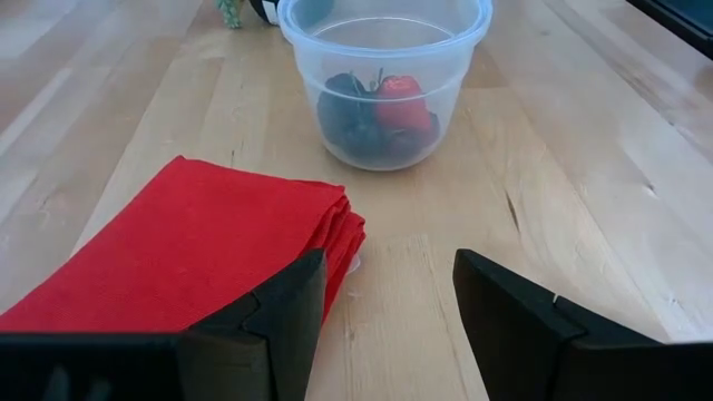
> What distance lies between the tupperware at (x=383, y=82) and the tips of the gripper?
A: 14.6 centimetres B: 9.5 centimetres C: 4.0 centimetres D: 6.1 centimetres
B
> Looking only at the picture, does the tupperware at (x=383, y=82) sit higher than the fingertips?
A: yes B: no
A
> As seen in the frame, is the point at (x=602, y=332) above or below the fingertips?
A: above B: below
B
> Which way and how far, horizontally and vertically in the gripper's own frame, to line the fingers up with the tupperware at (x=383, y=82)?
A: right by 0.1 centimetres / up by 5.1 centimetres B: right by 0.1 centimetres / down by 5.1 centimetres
A
